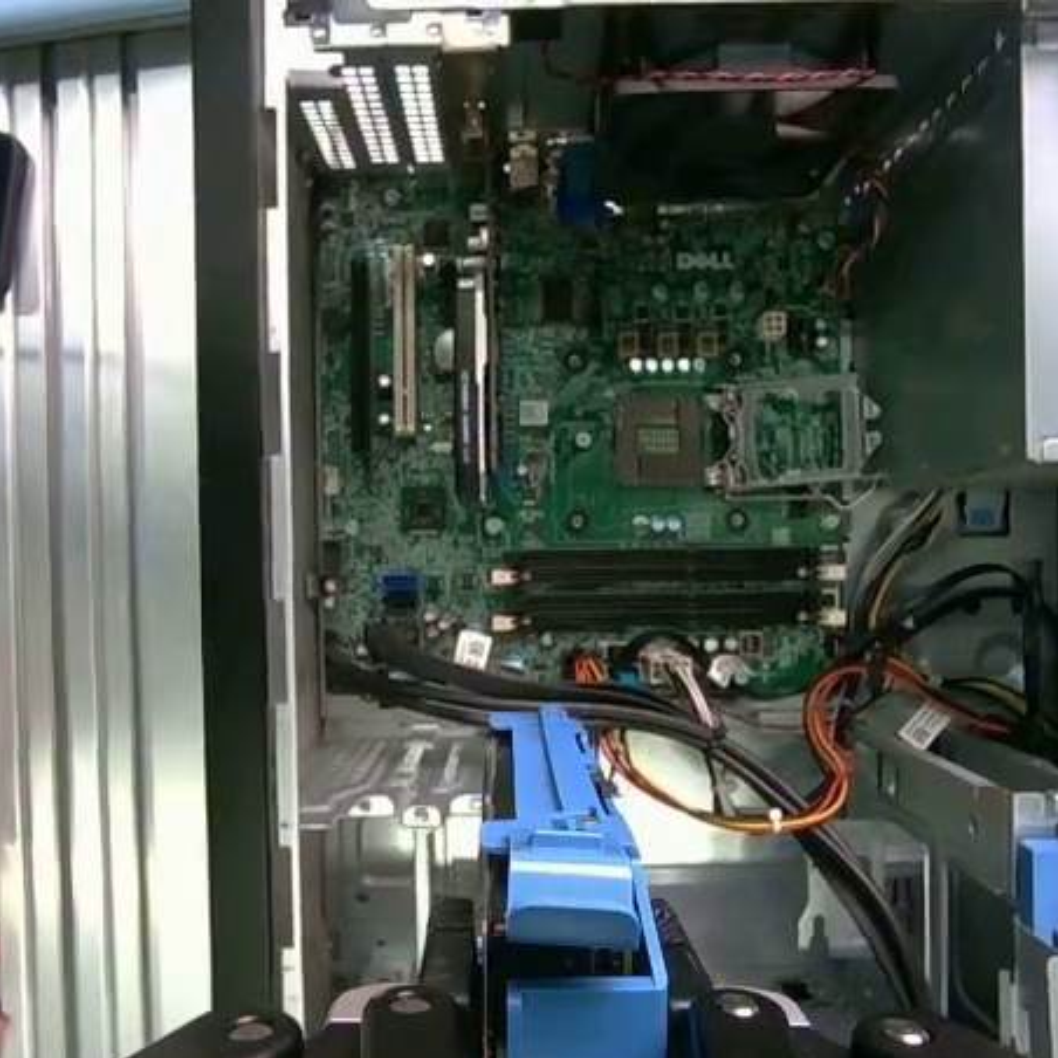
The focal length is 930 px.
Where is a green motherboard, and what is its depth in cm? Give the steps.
Position in the image: (658, 427)
Edges: (321, 412), (865, 451)
Size in the image = √((865 - 321)² + (451 - 412)²) = 545 px
Real size ≈ 24.6 cm
Distance = focal length · real size / size in the image = 930 · 24.6 / 545 = 42.0 cm
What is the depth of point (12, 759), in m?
0.46
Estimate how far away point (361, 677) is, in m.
0.39
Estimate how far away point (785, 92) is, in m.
0.29
